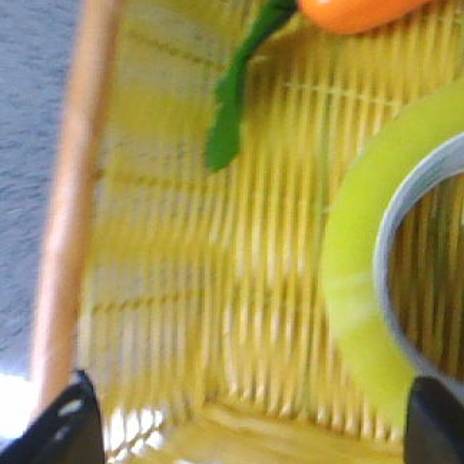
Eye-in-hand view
To point directly at the yellow basket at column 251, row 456, which way does the arm need to shift in the wrist camera view, upward or downward?
A. up
B. down
B. down
Would a 0.2m advance of the TCP along its approach vector fall short of the yellow basket?
A. No
B. Yes
A. No
